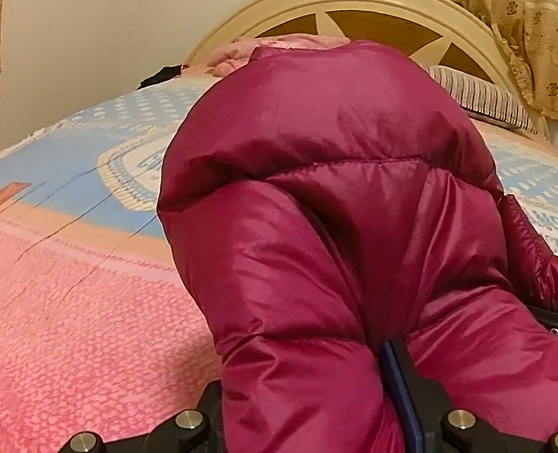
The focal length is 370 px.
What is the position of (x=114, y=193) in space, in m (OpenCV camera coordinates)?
(-0.218, -0.046, 0.451)

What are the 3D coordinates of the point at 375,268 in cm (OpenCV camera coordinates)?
(2.9, 1.3, 10.8)

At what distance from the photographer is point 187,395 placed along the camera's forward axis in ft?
0.696

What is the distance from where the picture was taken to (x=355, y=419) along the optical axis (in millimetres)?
76

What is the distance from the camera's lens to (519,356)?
93 millimetres

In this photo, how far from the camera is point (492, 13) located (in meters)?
1.333

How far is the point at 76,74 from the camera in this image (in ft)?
5.154

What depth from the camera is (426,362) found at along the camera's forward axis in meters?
0.104

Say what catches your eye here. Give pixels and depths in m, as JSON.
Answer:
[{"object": "cream headboard", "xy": [348, 0], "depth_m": 1.496}, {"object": "shiny magenta puffer jacket", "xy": [318, 226], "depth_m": 0.108}]

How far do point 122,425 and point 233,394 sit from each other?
155 millimetres

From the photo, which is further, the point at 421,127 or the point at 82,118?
the point at 82,118

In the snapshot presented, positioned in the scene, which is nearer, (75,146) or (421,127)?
(421,127)

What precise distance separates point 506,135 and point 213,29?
1.494m

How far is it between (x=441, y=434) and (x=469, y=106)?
4.992ft

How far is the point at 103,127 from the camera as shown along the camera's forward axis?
689 millimetres

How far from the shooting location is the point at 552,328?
0.400 ft

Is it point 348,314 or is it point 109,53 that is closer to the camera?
point 348,314

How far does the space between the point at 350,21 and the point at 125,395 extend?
1785 millimetres
